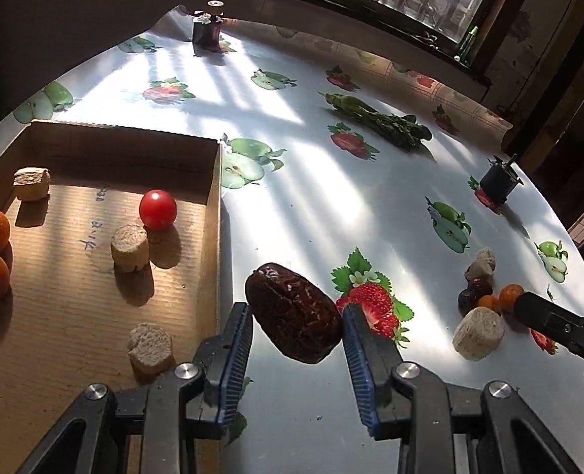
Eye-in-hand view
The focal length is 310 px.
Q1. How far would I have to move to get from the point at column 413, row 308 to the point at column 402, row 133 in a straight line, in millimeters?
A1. 306 millimeters

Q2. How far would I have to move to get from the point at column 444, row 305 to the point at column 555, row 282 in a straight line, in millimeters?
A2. 302 millimeters

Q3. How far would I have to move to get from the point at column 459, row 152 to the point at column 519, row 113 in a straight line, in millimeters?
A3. 1123 millimeters

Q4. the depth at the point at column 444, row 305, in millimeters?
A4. 270 millimeters

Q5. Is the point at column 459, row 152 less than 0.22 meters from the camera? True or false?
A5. false

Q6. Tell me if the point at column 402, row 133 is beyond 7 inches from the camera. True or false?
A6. true

